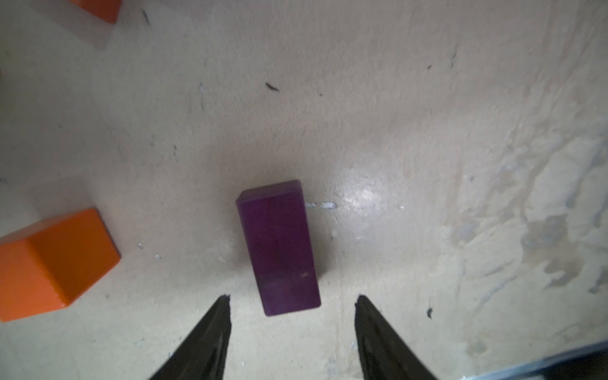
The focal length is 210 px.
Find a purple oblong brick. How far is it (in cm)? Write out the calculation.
Position in the image: (271, 206)
Opposite edges: (249, 255), (310, 242)
Apparent size = √((310 - 249)² + (255 - 242)²) = 62 px
Real size ≈ 2.8 cm
Depth = focal length · real size / apparent size = 210 · 2.8 / 62 = 9.5 cm
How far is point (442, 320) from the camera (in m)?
0.13
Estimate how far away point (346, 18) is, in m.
0.09
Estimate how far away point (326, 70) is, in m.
0.09
